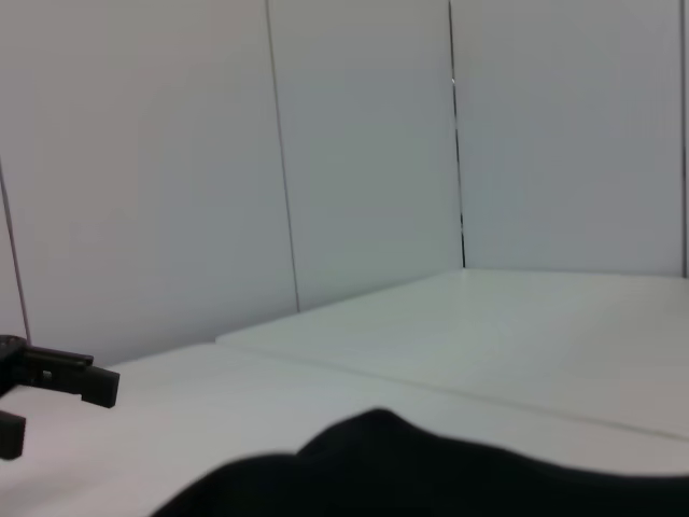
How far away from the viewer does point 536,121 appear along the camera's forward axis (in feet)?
3.630

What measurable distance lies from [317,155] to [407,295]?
27.0 centimetres

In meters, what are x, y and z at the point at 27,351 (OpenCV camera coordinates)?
(-0.233, 0.066, 0.473)

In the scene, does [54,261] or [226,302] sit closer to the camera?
[54,261]

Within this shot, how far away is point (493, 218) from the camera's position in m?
1.199

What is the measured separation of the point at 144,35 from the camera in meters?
0.854

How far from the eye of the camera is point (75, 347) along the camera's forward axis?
818 mm

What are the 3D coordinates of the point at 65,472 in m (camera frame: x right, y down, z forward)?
(-0.212, 0.157, 0.487)

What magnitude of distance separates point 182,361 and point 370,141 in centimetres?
51.6

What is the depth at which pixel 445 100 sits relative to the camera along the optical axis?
121.5 cm

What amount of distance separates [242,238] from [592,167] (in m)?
0.566

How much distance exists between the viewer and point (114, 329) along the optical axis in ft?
2.782

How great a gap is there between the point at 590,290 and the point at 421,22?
0.556 m

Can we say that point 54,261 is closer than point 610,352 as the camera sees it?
No

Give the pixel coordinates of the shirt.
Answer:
[431,474]

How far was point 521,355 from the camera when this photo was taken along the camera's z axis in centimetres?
67.3

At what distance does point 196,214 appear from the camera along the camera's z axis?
91.3cm

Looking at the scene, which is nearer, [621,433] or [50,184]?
[621,433]
